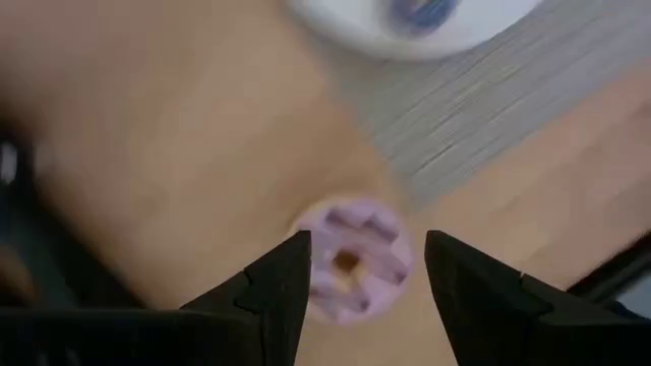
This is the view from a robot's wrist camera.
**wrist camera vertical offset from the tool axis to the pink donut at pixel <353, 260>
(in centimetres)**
down by 5.3 centimetres

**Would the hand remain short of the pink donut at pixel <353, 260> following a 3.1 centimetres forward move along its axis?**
yes

